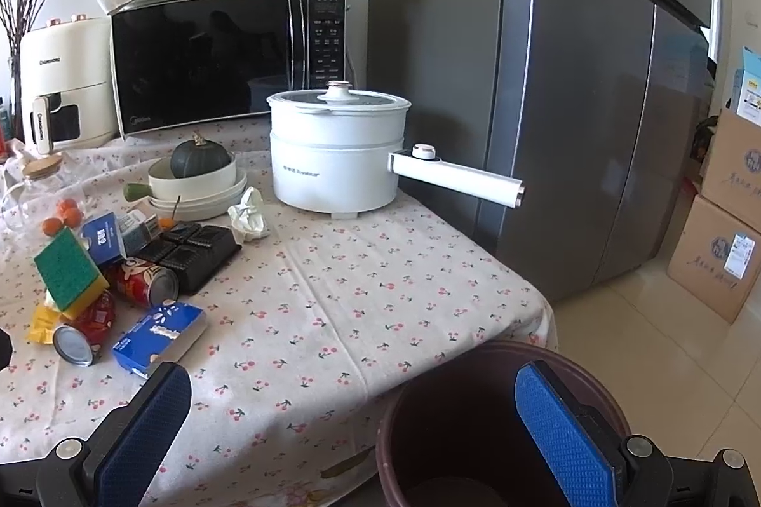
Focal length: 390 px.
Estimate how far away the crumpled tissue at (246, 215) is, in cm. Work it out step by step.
Actual size ≈ 6.3 cm
Endpoints: (242, 196), (252, 241)
Apparent size = √((252 − 242)² + (241 − 196)²) = 46 px
Distance = focal length × actual size / apparent size = 390 × 6.3 / 46 = 53.4 cm
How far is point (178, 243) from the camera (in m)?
0.473
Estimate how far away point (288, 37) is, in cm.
65.2
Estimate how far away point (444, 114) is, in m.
0.731
